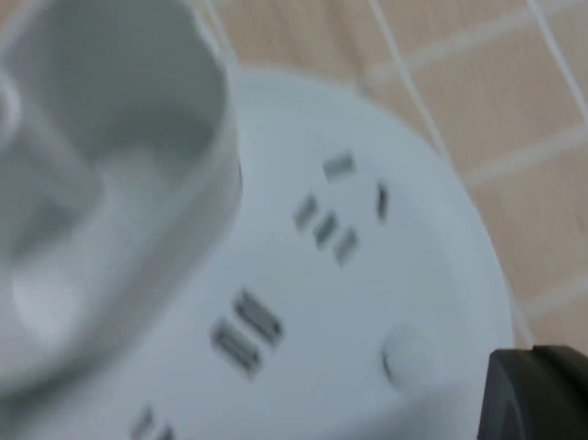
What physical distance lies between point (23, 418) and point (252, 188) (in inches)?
2.81

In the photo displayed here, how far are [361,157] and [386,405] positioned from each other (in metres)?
0.06

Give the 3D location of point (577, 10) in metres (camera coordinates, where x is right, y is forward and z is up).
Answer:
(0.084, 0.198, 0.062)

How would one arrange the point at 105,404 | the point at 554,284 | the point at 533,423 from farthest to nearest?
the point at 554,284 > the point at 105,404 > the point at 533,423

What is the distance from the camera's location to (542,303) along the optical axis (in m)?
0.18

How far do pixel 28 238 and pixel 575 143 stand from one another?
15.0cm

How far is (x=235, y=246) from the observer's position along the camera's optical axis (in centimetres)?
14.9

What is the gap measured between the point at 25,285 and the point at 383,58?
115 millimetres

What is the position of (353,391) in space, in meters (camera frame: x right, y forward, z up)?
(0.013, 0.144, -0.038)

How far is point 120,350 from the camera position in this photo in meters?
0.14

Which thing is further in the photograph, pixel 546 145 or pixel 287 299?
pixel 546 145

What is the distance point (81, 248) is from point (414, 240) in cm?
7.9

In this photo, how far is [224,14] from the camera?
19.1cm

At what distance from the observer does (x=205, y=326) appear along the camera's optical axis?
0.14 m

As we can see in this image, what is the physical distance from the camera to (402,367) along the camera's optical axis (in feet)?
0.48

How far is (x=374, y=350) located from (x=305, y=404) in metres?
0.02

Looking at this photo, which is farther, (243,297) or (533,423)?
(243,297)

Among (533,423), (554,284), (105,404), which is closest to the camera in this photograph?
(533,423)

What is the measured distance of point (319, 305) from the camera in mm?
147

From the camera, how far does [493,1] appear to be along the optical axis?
7.73 inches

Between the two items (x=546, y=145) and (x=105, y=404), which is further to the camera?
(x=546, y=145)

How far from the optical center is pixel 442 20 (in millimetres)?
195

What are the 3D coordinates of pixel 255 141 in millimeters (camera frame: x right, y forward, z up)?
(-9, 154, 18)
